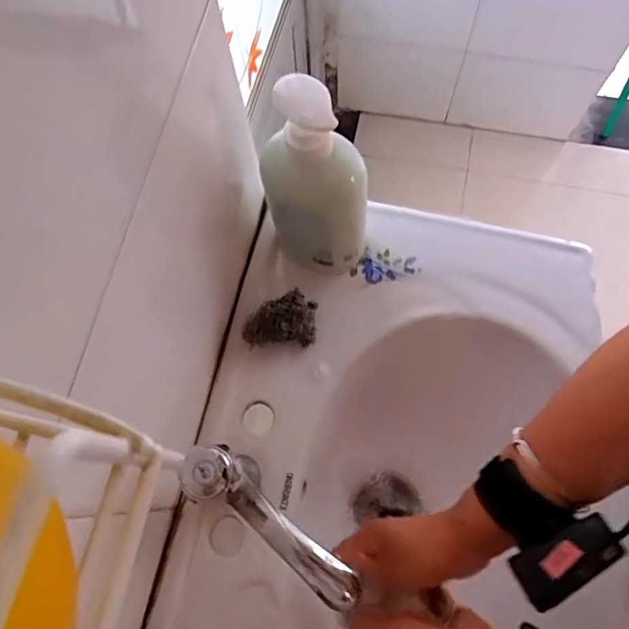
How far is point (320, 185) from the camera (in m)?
0.43
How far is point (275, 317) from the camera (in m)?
0.49
